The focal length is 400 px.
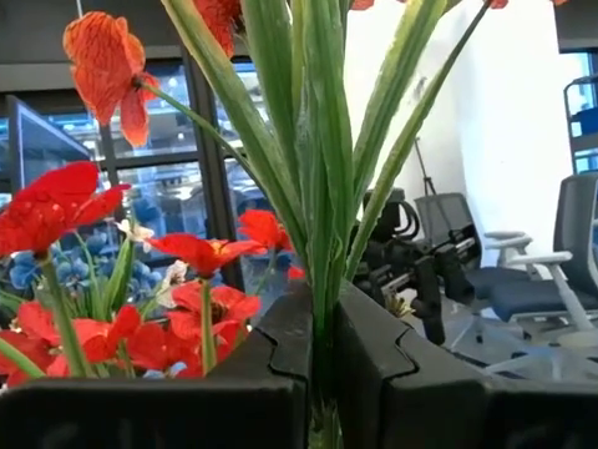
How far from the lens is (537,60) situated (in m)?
2.676

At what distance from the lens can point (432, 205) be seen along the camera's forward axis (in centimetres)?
296.1

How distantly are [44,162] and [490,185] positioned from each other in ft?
9.282

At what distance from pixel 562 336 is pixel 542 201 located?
98.7 centimetres

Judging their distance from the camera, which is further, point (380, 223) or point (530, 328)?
point (530, 328)

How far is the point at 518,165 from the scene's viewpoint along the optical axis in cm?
278.4

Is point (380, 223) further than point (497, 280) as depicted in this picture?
No

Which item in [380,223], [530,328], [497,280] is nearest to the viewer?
[380,223]

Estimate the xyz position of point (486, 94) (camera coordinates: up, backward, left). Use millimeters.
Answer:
(914, -2932, -1309)

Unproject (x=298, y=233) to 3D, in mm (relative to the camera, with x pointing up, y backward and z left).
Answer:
(-2, -95, 0)

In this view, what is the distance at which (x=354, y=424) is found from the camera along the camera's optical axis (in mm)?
74

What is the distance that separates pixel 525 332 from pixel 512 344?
0.312 meters

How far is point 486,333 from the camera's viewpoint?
2.736 metres

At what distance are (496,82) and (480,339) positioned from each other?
175.1 centimetres

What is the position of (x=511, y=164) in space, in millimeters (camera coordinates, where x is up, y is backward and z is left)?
(408, -2832, -1429)

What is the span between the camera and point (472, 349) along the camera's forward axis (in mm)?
2667

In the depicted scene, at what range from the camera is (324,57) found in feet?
0.284

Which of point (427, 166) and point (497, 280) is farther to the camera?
point (427, 166)

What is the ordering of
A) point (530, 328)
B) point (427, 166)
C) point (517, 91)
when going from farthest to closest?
point (427, 166) > point (517, 91) > point (530, 328)

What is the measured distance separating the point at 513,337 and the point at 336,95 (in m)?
2.748

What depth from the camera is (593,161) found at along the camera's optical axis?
3235mm

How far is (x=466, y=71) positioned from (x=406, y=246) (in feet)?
9.567

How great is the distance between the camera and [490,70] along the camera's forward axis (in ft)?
9.482
